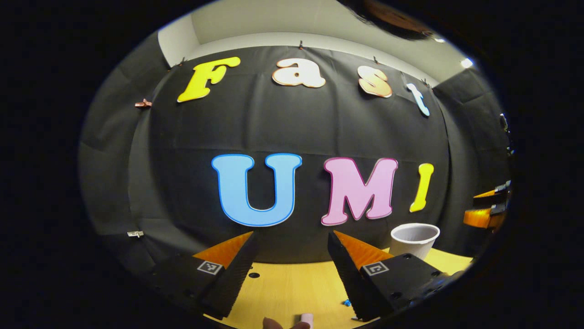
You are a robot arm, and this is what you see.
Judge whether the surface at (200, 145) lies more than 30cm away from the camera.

Yes

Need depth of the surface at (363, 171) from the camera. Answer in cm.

Somewhere near 50.0cm.

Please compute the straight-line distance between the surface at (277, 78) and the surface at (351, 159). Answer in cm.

Estimated: 44.6cm.

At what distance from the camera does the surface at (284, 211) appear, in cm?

I'd say 47.8cm.

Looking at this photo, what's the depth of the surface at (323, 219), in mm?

It's roughly 486mm from the lens.

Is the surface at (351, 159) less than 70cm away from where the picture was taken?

Yes

